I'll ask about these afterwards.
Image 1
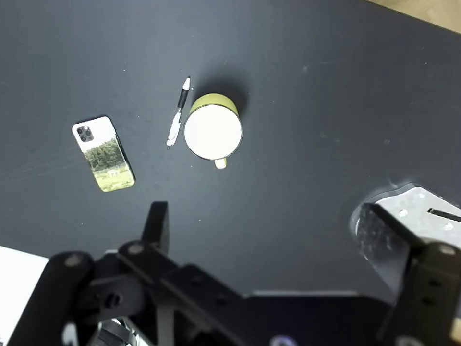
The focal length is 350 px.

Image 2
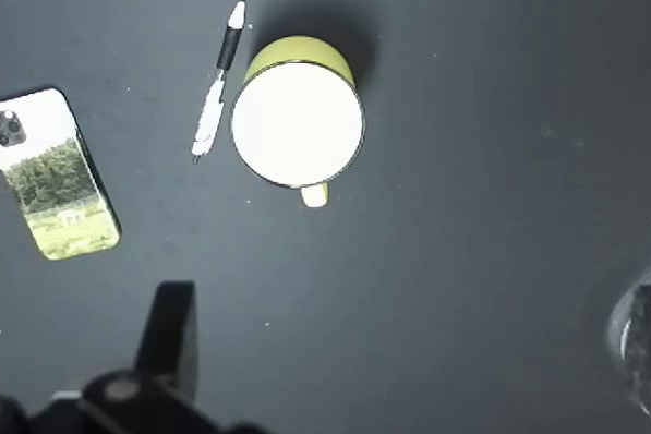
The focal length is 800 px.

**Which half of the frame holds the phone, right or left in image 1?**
left

